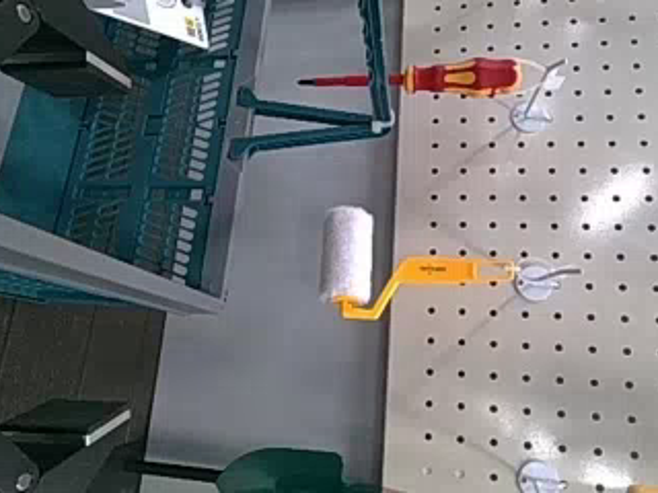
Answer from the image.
Question: What's the camera depth reading for point [617, 305]?
Answer: 15.6 inches.

Question: What's the camera depth reading for point [188, 231]?
Answer: 13.2 inches.

Question: What's the camera depth reading for point [656, 268]?
Answer: 15.6 inches.

Question: What's the camera depth reading for point [293, 122]?
Answer: 21.4 inches.

Question: What's the camera depth reading for point [31, 99]?
Answer: 13.2 inches.

Question: What's the camera depth reading for point [223, 251]?
Answer: 12.6 inches.

Question: Tell me the distance from the viewpoint to point [441, 126].
Answer: 18.6 inches.

